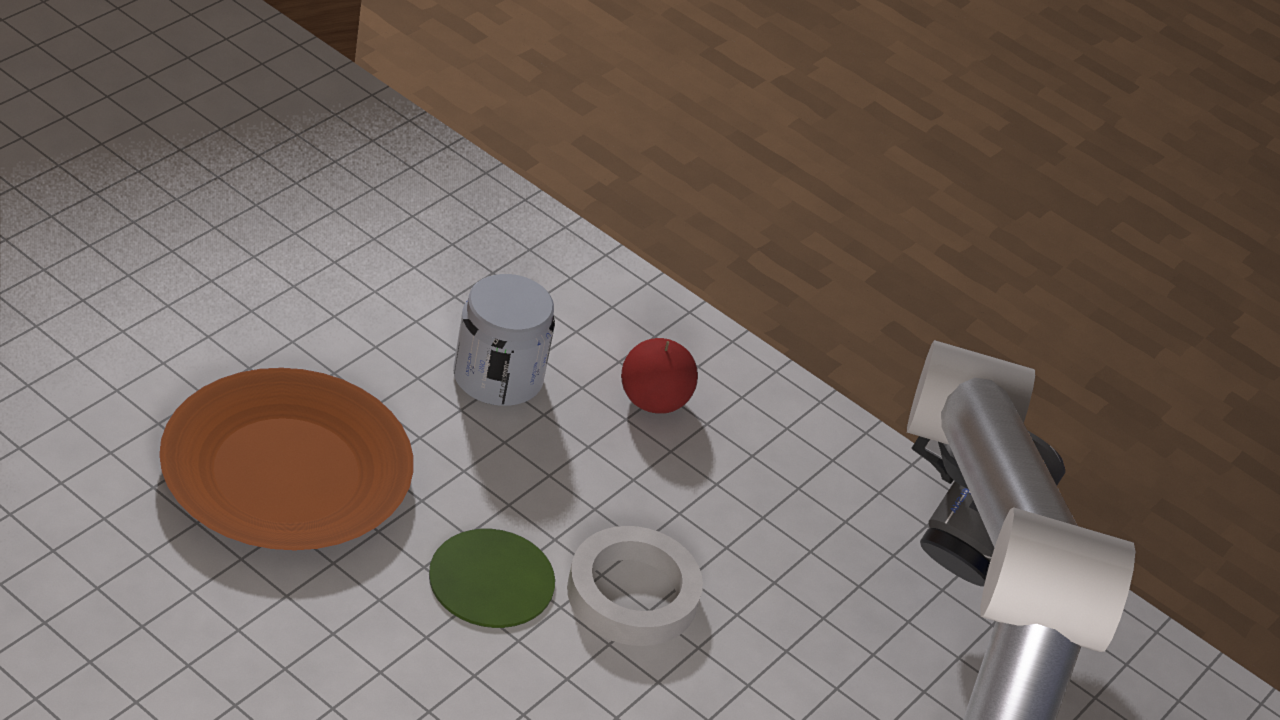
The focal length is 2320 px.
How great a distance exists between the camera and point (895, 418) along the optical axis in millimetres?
3206

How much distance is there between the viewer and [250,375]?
2016 millimetres

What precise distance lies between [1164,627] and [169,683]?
847 mm

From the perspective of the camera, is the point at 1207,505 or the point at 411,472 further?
the point at 1207,505

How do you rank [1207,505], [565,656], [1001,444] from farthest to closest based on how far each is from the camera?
[1207,505]
[565,656]
[1001,444]

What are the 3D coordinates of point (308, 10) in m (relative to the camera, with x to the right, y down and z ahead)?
(-0.453, -0.477, 3.173)

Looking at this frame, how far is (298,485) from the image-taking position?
1955 mm

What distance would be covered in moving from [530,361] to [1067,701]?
542mm

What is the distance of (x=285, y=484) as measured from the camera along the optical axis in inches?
76.88

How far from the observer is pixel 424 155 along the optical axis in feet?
7.574

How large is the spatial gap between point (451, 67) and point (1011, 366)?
204.2 centimetres

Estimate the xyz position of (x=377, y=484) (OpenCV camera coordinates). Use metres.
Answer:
(-0.222, 0.105, 1.962)

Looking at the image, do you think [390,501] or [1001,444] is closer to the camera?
[1001,444]

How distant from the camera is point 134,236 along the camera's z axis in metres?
2.149

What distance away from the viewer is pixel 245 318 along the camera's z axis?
2096 millimetres

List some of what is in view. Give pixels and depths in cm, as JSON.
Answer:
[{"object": "jar", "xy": [504, 340], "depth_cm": 201.3}]

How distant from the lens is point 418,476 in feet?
6.533

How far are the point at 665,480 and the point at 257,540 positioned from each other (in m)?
0.369
